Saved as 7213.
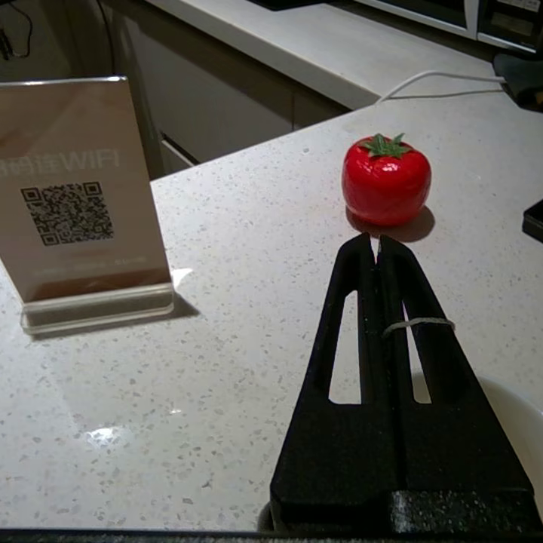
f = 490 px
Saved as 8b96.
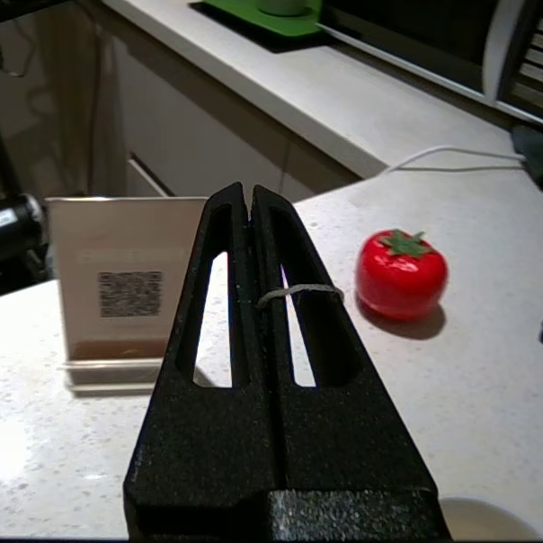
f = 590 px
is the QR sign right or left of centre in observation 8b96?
left
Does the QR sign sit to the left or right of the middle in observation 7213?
left
